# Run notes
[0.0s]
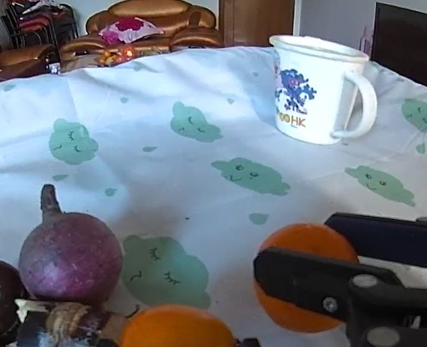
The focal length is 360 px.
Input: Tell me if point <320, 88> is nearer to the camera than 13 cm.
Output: No
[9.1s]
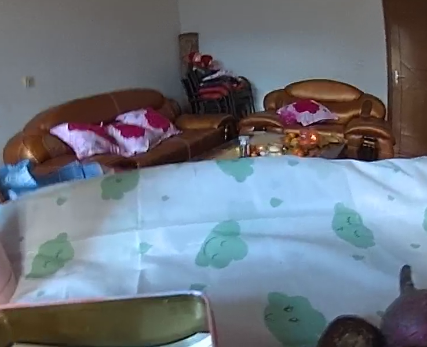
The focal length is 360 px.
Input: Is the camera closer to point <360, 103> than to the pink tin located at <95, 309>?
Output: No
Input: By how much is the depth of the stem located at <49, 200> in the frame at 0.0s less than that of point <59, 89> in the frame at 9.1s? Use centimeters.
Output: 271.1 cm
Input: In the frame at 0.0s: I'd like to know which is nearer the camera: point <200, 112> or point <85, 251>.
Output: Point <85, 251>
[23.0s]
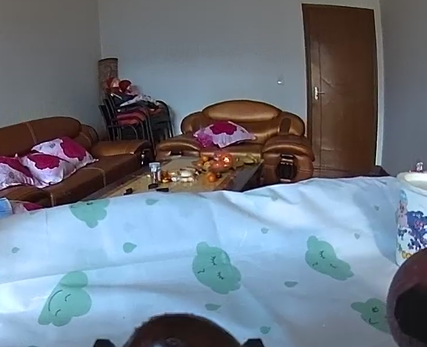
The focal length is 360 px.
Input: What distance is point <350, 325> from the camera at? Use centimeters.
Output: About 24.8 cm
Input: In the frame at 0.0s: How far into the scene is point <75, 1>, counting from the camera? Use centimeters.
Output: About 368.0 cm
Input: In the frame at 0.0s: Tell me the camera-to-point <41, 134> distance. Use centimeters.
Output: About 31.5 cm
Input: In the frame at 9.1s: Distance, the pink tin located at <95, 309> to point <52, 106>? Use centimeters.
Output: About 300.0 cm
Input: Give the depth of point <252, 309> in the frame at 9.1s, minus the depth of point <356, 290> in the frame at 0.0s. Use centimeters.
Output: 16.6 cm
